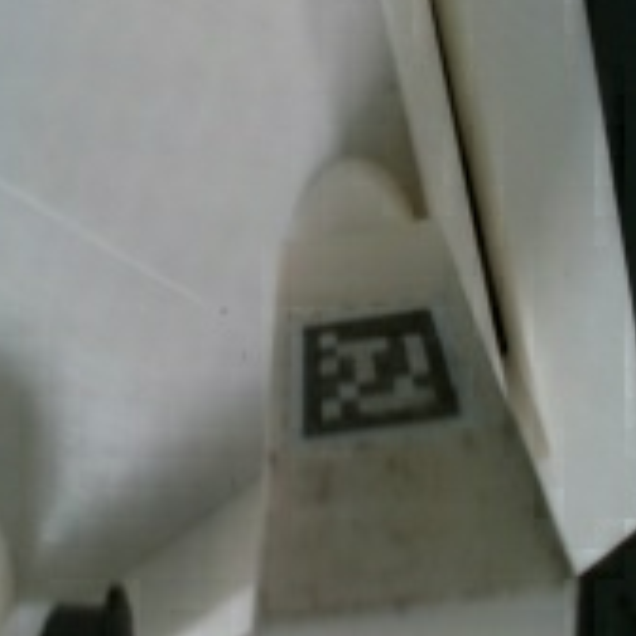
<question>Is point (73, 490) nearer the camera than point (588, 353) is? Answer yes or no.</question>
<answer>no</answer>
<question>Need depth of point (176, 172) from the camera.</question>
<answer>13.3 cm</answer>
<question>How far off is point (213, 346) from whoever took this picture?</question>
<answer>14.2 cm</answer>
